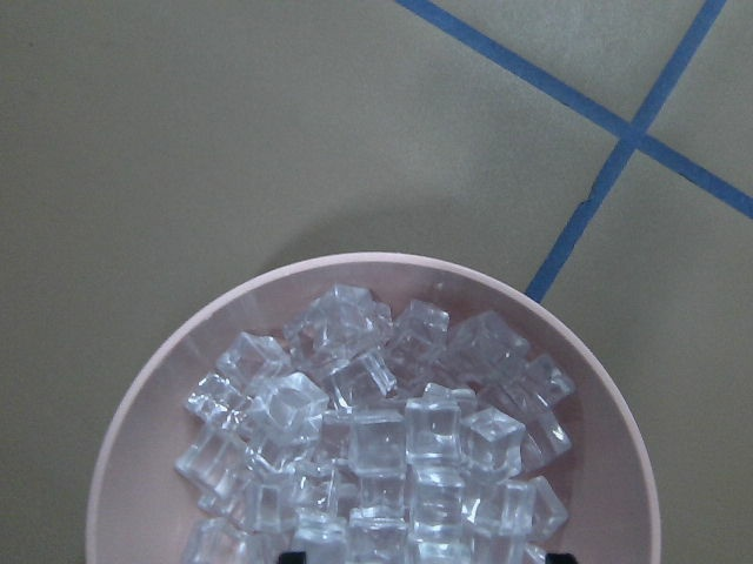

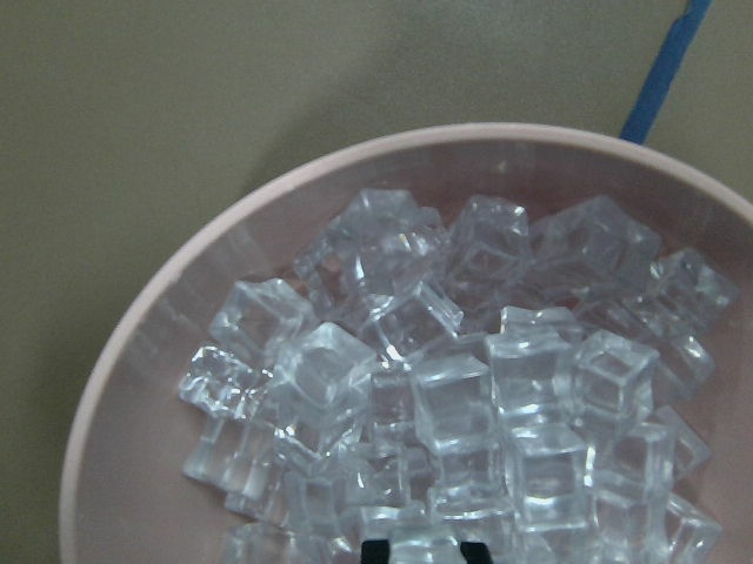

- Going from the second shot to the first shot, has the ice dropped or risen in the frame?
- dropped
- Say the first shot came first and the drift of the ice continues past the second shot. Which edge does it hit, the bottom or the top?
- the top
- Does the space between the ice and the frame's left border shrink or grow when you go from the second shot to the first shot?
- grow
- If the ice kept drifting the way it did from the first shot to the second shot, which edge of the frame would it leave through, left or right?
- left
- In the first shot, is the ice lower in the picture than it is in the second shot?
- yes
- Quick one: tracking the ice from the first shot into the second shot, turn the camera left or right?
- left
